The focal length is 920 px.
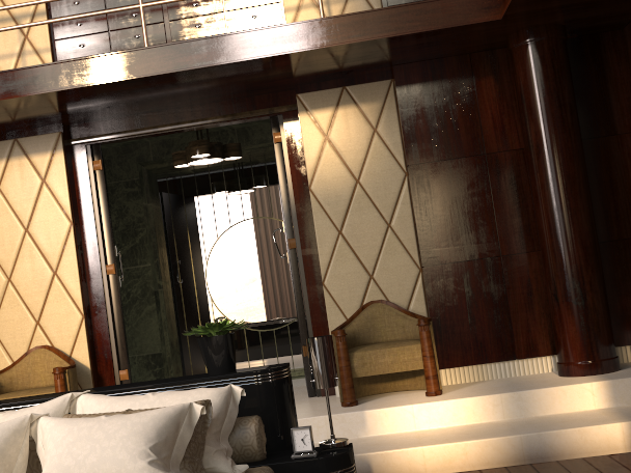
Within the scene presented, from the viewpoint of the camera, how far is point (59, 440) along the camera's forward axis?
8.84 ft

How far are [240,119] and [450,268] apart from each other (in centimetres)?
161

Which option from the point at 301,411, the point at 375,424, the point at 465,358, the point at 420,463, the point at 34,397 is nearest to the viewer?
the point at 34,397

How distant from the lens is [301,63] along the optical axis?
5.19 meters

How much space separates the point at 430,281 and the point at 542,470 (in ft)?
5.15

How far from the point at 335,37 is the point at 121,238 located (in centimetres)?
307

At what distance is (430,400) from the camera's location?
485cm

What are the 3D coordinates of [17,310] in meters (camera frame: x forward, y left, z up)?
(5.67, 1.87, -0.47)

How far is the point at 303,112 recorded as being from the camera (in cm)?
566

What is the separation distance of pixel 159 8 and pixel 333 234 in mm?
1818

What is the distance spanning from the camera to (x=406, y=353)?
5.09 m

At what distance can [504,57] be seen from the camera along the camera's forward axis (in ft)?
18.1

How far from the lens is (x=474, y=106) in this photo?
552cm

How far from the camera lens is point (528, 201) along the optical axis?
548 centimetres

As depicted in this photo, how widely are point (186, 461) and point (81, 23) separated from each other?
3.82m

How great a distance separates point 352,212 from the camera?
561cm

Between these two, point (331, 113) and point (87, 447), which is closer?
point (87, 447)

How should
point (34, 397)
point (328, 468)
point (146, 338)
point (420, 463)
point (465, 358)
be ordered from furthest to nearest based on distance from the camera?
point (146, 338) > point (465, 358) > point (420, 463) > point (34, 397) > point (328, 468)

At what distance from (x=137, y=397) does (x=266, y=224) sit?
447cm

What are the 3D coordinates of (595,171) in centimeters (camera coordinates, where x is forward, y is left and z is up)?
(547, -162, 38)

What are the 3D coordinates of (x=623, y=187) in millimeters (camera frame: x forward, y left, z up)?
(5452, -1779, 285)

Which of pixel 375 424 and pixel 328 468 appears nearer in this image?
pixel 328 468
